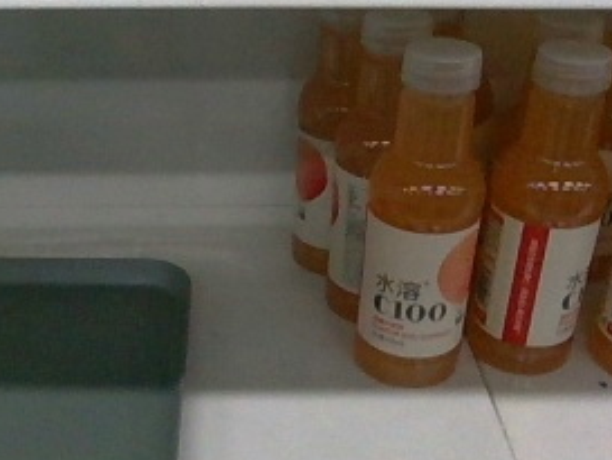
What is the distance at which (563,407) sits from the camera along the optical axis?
0.529 m

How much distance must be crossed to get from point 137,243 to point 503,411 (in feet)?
0.970

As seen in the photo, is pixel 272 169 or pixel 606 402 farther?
pixel 272 169

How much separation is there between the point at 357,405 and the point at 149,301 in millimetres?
159

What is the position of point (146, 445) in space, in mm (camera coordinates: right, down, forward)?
(-84, 114, 468)

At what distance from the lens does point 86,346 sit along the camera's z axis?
21.44 inches

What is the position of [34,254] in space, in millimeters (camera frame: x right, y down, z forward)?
(-201, 19, 652)

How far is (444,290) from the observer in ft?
1.677

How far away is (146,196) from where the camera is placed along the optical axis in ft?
2.233

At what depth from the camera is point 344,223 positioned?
56.6cm

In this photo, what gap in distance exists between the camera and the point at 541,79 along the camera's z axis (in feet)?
1.602

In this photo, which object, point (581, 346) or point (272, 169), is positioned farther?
point (272, 169)

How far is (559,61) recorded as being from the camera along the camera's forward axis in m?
0.480

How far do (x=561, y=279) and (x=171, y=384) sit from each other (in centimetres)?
22.9

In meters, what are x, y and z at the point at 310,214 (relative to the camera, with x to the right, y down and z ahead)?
(0.002, -0.010, 0.621)

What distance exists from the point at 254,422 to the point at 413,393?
0.098m

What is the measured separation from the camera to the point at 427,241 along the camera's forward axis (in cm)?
49.5

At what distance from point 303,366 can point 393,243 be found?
10.2 centimetres

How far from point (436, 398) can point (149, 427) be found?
168 mm

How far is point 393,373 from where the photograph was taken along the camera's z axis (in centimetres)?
53.4
